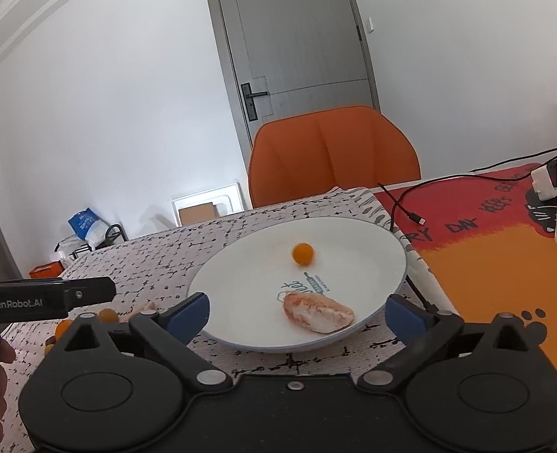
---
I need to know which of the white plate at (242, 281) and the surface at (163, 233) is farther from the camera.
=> surface at (163, 233)
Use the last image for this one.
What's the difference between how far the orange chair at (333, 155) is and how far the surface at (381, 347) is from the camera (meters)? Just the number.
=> 0.597
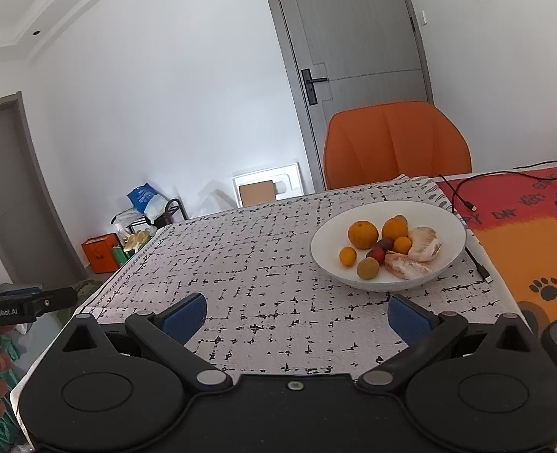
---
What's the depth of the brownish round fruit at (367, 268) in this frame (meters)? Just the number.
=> 0.319
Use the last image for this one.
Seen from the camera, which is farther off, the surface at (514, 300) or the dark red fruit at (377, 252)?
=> dark red fruit at (377, 252)
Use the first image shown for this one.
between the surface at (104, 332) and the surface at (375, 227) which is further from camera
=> surface at (375, 227)
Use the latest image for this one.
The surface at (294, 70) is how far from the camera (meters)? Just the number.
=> 1.567
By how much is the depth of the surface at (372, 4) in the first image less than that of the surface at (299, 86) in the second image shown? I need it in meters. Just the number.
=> 0.492
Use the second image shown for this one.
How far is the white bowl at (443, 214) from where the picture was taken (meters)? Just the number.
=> 0.349
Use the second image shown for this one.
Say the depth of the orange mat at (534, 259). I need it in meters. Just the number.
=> 0.258
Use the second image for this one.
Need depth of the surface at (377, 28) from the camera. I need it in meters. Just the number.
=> 1.358
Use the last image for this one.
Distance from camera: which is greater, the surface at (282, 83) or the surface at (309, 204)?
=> surface at (282, 83)
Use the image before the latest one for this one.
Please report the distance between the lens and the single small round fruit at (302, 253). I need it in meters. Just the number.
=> 0.304
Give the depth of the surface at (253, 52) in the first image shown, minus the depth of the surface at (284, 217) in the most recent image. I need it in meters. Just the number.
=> 0.888
